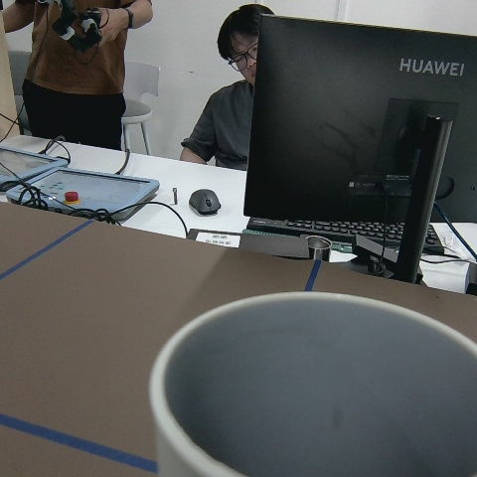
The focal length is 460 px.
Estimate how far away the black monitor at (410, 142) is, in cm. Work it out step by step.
Physical span ≈ 31.2 cm
Opposite edges: (403, 220), (422, 30)
Span in pixels = √((422 − 403)² + (220 − 30)²) = 191 px
Distance from the camera = focal length × physical span / span in pixels = 460 × 31.2 / 191 = 75.1 cm
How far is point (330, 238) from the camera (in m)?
1.032
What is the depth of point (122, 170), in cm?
132.3
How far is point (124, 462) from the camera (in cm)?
38.7
